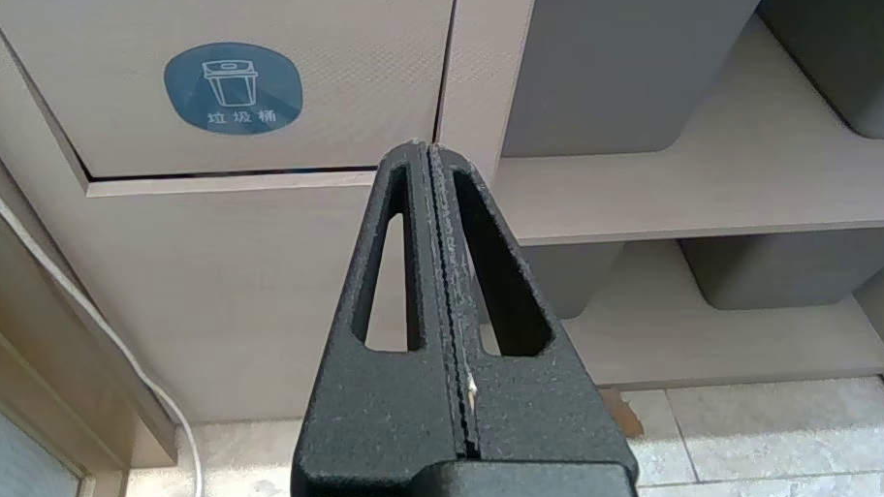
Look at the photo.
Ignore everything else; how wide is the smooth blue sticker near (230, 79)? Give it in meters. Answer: 0.099 meters
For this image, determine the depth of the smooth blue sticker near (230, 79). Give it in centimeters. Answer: 46.4 centimeters
